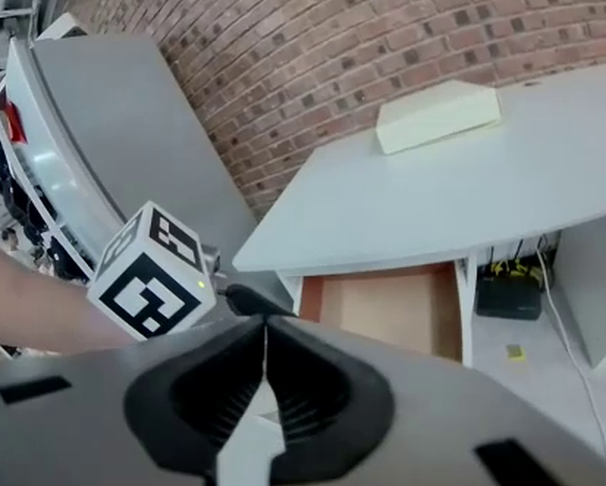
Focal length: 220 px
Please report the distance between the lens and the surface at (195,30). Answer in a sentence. That's 21.2 inches.
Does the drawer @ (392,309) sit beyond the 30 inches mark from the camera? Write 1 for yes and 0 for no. 0
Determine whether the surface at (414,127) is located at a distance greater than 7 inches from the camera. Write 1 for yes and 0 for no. 1
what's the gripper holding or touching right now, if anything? something white, between its jaws
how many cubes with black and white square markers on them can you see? just one
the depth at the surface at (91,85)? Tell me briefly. Close to 14.3 inches.
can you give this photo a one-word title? workspace
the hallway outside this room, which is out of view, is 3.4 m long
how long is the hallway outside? 3.4 m
